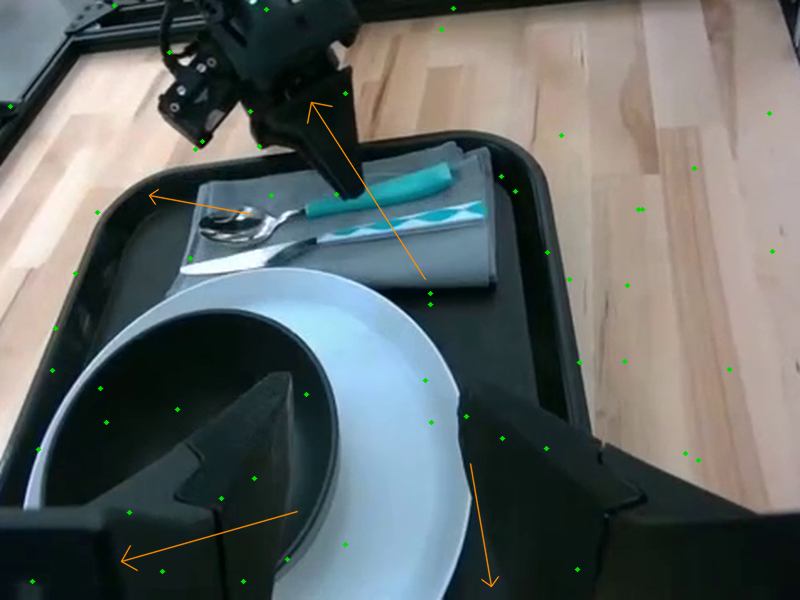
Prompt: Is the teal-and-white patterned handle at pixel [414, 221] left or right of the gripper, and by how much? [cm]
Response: Right: 5.1 cm

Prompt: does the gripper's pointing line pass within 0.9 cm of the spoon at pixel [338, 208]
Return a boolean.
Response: False

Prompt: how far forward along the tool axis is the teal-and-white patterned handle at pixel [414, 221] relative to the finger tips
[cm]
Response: 28.2 cm

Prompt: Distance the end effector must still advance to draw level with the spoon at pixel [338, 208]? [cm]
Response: 31.3 cm

